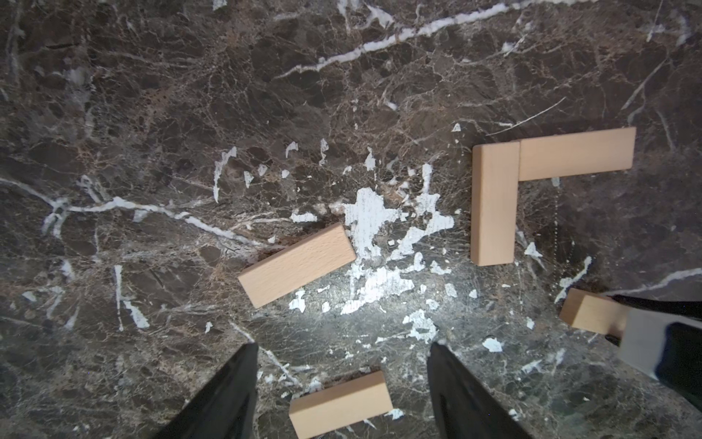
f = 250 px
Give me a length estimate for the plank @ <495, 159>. 3.5 in
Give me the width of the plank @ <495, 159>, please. 1.3 in
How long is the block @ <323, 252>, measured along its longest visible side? 3.5 in
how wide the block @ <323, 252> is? 1.2 in
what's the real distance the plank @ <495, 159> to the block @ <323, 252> 5.7 in
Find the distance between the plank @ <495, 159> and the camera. 7.2 in
